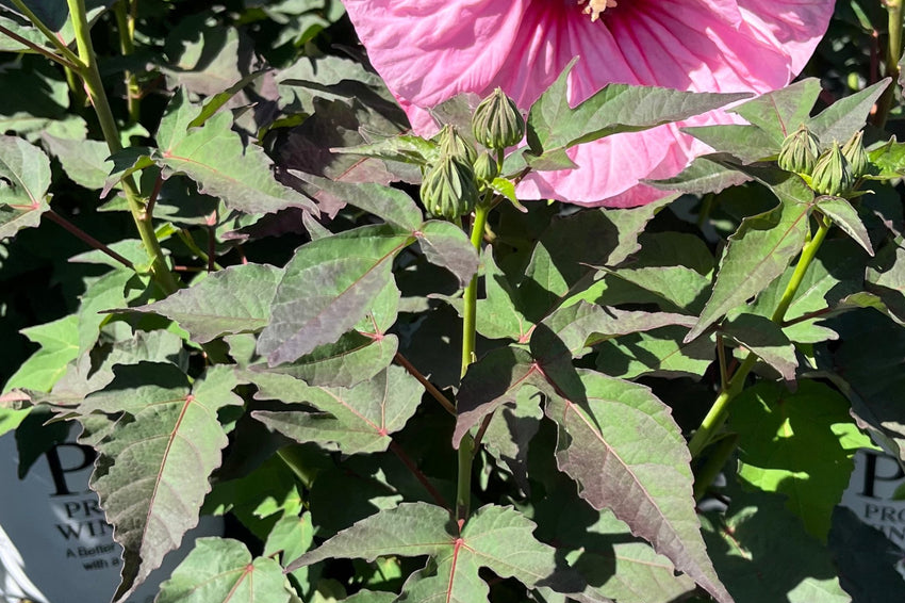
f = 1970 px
The depth of the cluster of flower buds at 467,163 is 0.781 m.
Looking through the camera, the green plant stem at 93,71 is about 0.943 m away.
The spot at pixel 820,260 is at a depth of 0.916 m.
The distance separating the cluster of flower buds at 467,163 and the green plant stem at 93,71 is roughly 0.253 m.
The camera's distance to the spot at pixel 182,58 comes out to 1.070 m.
distance from the spot at pixel 564,239 to the spot at pixel 820,260 is roughly 0.120 m
The range from the camera to the spot at pixel 564,239 is 0.898 m.
